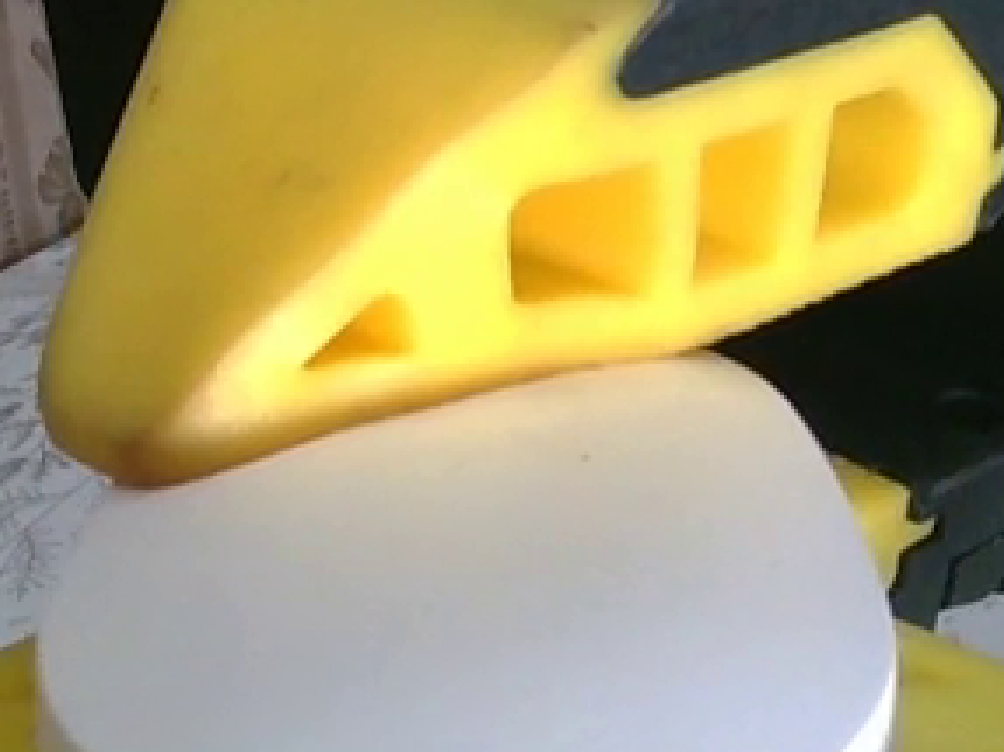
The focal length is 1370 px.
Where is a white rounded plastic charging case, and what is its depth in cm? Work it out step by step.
Pixel: (467, 708)
Edges: (43, 689), (893, 689)
Span in the image = 893 - 43 = 850 px
True span ~ 3.5 cm
Depth = focal length * true span / span in the image = 1370 * 3.5 / 850 = 5.6 cm
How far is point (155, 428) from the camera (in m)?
0.072
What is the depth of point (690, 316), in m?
0.084
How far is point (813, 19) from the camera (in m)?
0.080
